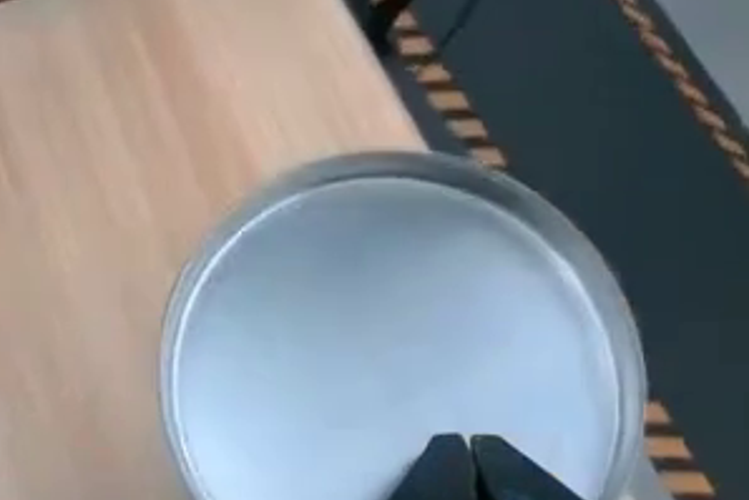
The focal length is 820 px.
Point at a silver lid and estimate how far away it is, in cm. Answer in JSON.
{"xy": [398, 310], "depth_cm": 11.9}
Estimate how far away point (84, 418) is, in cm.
19.8
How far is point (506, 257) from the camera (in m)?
0.12
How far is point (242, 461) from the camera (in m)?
0.11
